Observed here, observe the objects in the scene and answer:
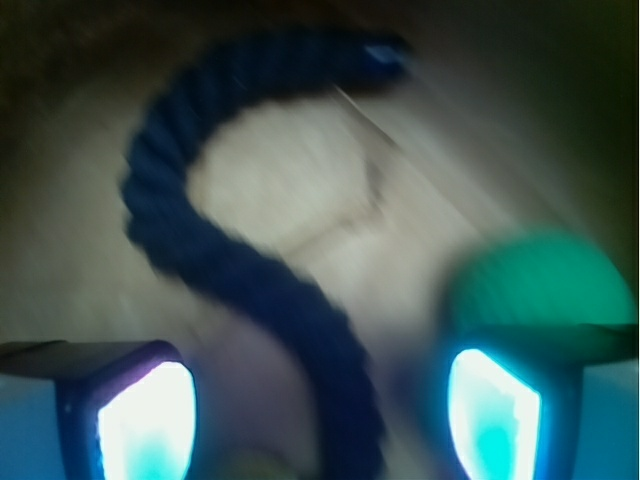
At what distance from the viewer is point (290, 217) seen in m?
0.108

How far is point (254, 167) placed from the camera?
11.0 centimetres

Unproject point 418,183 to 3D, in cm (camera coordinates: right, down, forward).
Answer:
(3.9, -2.1, 11.2)

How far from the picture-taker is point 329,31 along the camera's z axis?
115 mm

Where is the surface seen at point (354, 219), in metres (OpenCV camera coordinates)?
(0.017, -0.008, 0.109)

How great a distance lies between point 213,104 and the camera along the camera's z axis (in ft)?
0.369

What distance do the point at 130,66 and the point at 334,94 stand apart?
7.3 centimetres

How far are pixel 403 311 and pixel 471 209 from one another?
43mm

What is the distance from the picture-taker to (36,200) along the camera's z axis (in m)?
0.104

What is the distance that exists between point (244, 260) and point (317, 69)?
7.2cm

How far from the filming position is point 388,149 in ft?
0.372

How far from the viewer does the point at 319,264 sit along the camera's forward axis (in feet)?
0.349

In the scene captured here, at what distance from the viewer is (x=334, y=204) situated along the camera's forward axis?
0.110 m

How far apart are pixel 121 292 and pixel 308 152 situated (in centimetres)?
7.6
